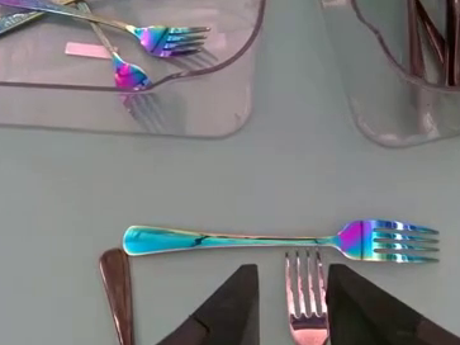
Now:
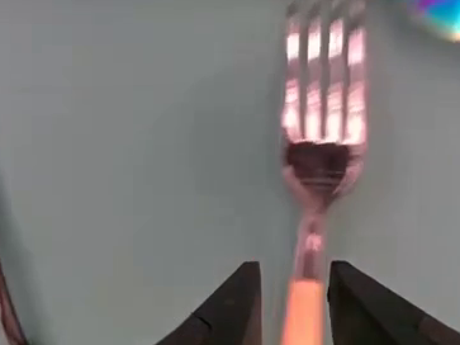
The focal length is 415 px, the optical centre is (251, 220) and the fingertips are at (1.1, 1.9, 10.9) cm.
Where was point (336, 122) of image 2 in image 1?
[317, 308]
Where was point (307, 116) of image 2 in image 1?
[300, 303]
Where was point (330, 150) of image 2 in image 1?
[314, 320]
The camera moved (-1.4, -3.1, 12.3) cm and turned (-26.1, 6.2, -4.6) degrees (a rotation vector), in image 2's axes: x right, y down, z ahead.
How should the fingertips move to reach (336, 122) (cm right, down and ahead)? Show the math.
In image 1: (317, 308)
Lens distortion: small
Corrected for the turn = (317, 308) rotated by (26.1, -6.2, 4.6) degrees = (272, 119)
Disparity in x = 272 - 336 = -64 px
Pixels from centre = 272 - 251 = 21 px
Depth = (focal length · move right - pixels from centre · move ahead) / disparity = (415 · (-1.4) - 21 · 12.3) / (-64) = (-581 - 258.3) / (-64) = -839.3 / (-64) = 13.1 cm
Right of the camera = (x - centre x) · depth / focal length = (336 - 251) · 13.1 / 415 = 2.7 cm
Down from the camera = (y - centre y) · depth / focal length = (122 - 220) · 13.1 / 415 = -3.1 cm
Offset = (right, down, depth) - fingertips = (2.7, -3.1, 13.1) - (1.1, 1.9, 10.9) = (1.6, -5.0, 2.2) cm
If I closed now, would that point be between the fingertips? no
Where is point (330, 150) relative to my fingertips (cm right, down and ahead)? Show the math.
In image 1: (314, 320)
Lens distortion: small
Corrected for the turn = (314, 320) rotated by (26.1, -6.2, 4.6) degrees = (267, 130)
Disparity in x = 267 - 330 = -63 px
Pixels from centre = 267 - 251 = 16 px
Depth = (focal length · move right - pixels from centre · move ahead) / disparity = (415 · (-1.4) - 16 · 12.3) / (-63) = (-581 - 196.8) / (-63) = -777.8 / (-63) = 12.3 cm
Right of the camera = (x - centre x) · depth / focal length = (330 - 251) · 12.3 / 415 = 2.3 cm
Down from the camera = (y - centre y) · depth / focal length = (150 - 220) · 12.3 / 415 = -2.1 cm
Offset = (right, down, depth) - fingertips = (2.3, -2.1, 12.3) - (1.1, 1.9, 10.9) = (1.2, -4.0, 1.4) cm
If I closed now, would that point be between the fingertips? no
